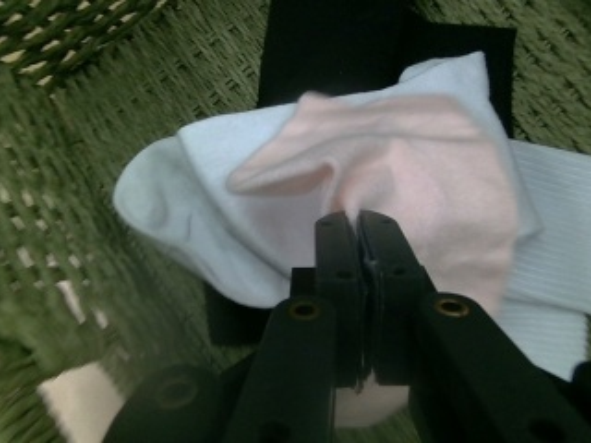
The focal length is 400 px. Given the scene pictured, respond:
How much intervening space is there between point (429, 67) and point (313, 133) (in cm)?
6.0

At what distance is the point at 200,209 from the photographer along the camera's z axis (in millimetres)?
180

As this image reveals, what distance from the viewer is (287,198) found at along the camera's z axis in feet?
0.487

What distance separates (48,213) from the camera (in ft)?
0.511

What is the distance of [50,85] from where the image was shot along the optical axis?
0.214 metres

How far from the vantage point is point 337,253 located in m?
0.089

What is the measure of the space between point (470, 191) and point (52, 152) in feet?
0.589

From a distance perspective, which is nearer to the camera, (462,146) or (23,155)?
(462,146)

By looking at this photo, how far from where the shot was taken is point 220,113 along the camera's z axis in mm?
205

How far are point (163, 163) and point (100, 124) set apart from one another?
6.1 cm

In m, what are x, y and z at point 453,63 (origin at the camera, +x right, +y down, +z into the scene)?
(0.066, -0.066, 0.163)

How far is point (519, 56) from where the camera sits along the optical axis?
18.5 centimetres

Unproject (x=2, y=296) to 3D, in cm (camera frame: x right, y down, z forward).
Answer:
(-7.9, 2.0, 11.2)

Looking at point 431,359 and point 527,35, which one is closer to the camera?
point 431,359

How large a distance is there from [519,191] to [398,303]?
10.3 cm

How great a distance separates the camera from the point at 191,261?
17.6cm

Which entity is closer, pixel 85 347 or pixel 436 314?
pixel 436 314

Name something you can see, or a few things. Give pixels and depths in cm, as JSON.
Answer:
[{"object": "pale pink sock", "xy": [425, 174], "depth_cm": 13.6}, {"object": "white sock", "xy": [194, 213], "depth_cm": 18.2}]
